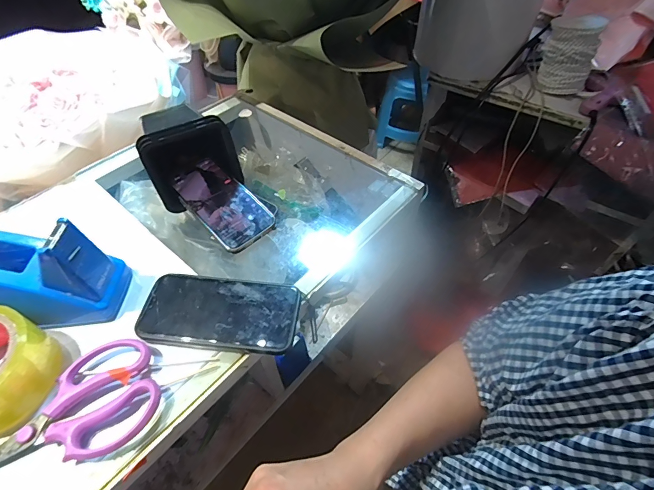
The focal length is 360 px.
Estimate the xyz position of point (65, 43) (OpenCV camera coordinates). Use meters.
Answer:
(-0.616, -0.476, 0.857)

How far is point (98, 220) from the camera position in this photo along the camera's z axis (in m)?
0.486

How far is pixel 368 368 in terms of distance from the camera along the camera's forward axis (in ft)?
3.596

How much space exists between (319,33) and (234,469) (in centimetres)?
97.3

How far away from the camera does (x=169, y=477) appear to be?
0.436 m

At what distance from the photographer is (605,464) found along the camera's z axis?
18.4cm

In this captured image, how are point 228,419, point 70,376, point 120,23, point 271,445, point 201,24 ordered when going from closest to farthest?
point 70,376 → point 228,419 → point 201,24 → point 271,445 → point 120,23

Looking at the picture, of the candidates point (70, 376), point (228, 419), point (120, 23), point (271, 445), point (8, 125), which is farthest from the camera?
point (120, 23)

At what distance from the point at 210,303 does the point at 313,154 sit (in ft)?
1.086

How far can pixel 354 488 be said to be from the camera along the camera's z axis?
0.853ft

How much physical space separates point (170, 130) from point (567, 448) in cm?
45.6

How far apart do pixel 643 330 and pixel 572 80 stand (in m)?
0.695

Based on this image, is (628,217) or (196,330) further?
(628,217)

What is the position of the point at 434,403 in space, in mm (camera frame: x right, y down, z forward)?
(97, 143, 324)

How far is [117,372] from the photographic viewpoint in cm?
33.2

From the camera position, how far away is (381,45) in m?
1.413

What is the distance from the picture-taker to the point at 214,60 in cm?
128.0

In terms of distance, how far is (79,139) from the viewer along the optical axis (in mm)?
665

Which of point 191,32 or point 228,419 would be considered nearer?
point 228,419

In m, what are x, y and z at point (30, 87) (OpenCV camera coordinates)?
(-0.587, -0.312, 0.721)

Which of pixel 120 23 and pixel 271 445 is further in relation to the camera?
pixel 120 23

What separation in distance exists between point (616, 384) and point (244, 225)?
1.224 ft

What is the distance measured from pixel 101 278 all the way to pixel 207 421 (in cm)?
23.2
